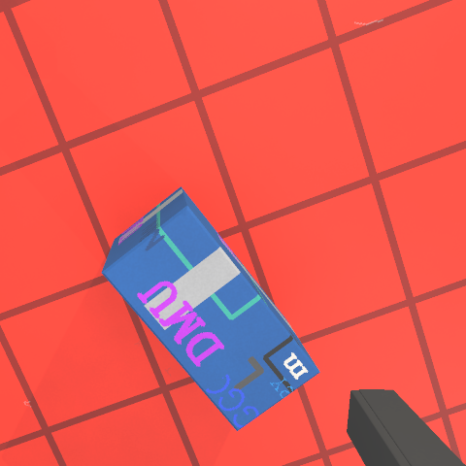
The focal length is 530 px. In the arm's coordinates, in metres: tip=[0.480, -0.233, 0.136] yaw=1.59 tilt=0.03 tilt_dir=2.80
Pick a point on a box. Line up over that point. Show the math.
Box: pixel (208, 310)
Where the gripper would land: (162, 329)
Offset right in the image ~ 0.015 m
Offset up in the image ~ 0.006 m
Image right, in the arm's axes = (cos(yaw), sin(yaw)) = (cos(1.59), sin(1.59)) = (-0.019, 1.000)
Image up, in the arm's axes = (-sin(yaw), cos(yaw)) = (-1.000, -0.019)
Move = offset right * image right + offset up * image up = 0.015 * (-0.019, 1.000) + 0.006 * (-1.000, -0.019) = (-0.006, 0.015) m
Goal = tip + move = (0.480, -0.233) + (-0.006, 0.015) = (0.474, -0.218) m
Distance to move = sqrt((-0.006)**2 + 0.015**2) = 0.016 m
Lined up before moving (within 0.02 m)? 0.016 < 0.02, so yes
